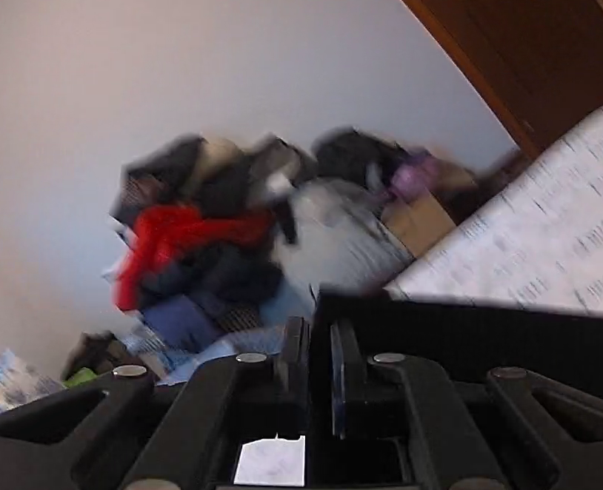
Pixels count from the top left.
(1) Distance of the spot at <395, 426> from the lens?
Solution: About 8 centimeters
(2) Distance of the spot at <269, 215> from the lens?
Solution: About 226 centimeters
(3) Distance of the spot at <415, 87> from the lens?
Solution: About 239 centimeters
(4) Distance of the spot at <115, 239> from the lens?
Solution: About 288 centimeters
